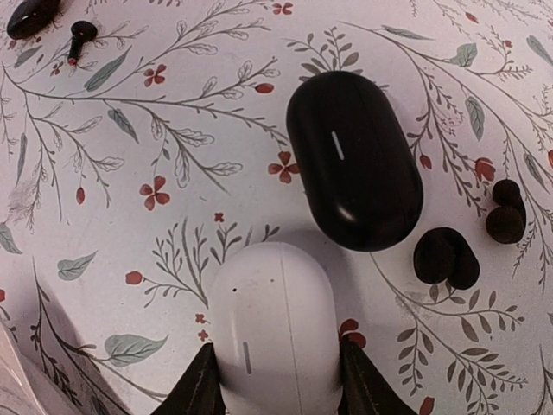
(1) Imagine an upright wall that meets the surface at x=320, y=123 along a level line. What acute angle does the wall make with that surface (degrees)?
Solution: 72°.
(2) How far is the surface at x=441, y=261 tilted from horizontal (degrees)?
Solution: 6°.
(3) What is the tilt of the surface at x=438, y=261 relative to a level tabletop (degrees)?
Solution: 6°.
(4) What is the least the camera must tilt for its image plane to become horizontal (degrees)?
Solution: 13°.
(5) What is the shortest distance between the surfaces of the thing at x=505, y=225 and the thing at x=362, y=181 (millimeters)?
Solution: 34 millimetres.
